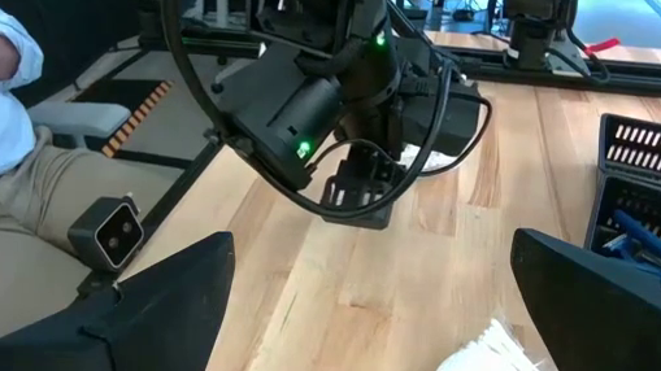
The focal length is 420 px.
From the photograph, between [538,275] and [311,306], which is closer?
[538,275]

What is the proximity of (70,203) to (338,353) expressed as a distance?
63.8cm

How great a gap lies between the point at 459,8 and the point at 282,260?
9.218 feet

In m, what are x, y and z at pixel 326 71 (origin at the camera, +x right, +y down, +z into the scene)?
(-0.002, -0.067, 0.251)

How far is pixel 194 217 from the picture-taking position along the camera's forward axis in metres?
0.420

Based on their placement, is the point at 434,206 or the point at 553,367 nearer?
the point at 553,367

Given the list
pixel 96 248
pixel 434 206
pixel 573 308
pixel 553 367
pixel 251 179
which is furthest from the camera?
pixel 251 179

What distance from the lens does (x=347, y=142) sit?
340 mm

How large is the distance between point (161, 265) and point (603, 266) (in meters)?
0.086

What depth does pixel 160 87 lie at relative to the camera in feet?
8.285

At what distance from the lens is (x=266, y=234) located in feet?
1.309

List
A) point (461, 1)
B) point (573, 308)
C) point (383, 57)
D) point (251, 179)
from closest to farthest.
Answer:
point (573, 308), point (383, 57), point (251, 179), point (461, 1)

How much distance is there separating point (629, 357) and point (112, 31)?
349.6 centimetres

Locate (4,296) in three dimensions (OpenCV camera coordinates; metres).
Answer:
(-0.453, 0.155, 0.600)

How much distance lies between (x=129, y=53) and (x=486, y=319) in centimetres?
320.4

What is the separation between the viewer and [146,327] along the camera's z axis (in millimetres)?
68

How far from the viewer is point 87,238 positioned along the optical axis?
0.332m

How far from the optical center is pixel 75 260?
2.289 feet

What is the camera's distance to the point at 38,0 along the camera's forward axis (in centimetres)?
236.4

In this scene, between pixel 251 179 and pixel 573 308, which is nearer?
pixel 573 308

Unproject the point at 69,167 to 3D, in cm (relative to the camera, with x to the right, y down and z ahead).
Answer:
(-48.1, -3.2, 79.2)

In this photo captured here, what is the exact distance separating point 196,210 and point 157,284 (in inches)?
14.37

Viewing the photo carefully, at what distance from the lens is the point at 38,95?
240.2cm
